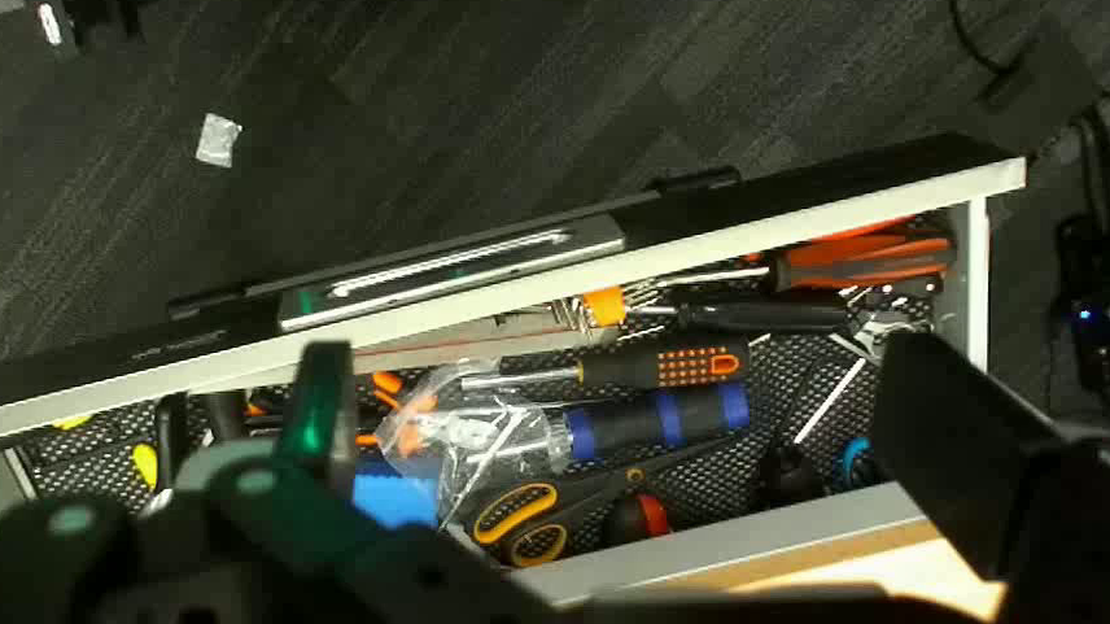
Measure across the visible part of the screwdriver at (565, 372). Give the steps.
Actual size ≈ 19.1 cm
Endpoints: (460, 383), (748, 355)
Size in pixels = √((748 − 460)² + (383 − 355)²) = 289 px
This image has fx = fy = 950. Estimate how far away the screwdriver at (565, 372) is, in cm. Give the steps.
Depth = focal length × actual size ÷ size in pixels = 950 × 19.1 ÷ 289 = 62.8 cm
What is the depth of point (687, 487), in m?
0.676
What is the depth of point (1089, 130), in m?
1.407
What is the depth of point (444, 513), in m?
0.652
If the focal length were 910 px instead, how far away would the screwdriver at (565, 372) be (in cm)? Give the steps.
Depth = focal length × actual size ÷ size in pixels = 910 × 19.1 ÷ 289 = 60.1 cm
